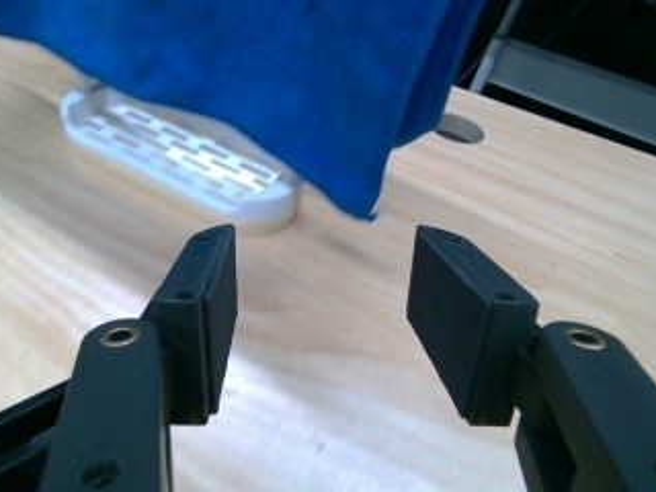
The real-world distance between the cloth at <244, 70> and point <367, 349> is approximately 14.6 cm.
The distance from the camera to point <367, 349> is 21.2 cm.
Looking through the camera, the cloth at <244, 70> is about 21.2 cm away.
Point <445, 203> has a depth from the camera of 30.9 cm.
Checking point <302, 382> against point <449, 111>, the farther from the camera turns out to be point <449, 111>.
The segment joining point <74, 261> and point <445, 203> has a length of 23.1 cm.
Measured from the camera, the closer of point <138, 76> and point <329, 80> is point <329, 80>.
